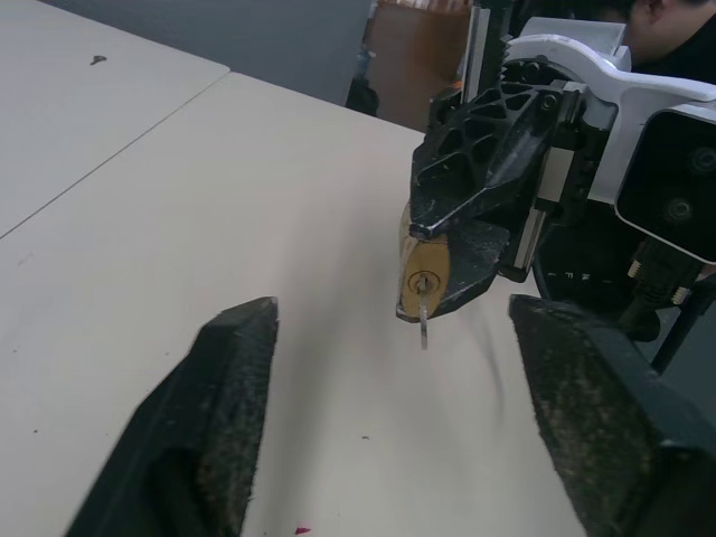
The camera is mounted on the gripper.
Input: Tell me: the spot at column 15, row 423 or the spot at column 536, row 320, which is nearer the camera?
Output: the spot at column 536, row 320
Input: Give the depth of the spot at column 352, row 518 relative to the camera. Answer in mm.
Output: about 196mm
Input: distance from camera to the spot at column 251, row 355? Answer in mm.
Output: about 78mm
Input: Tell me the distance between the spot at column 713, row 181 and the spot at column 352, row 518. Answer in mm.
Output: about 185mm
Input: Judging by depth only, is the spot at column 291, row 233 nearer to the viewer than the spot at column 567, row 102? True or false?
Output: false
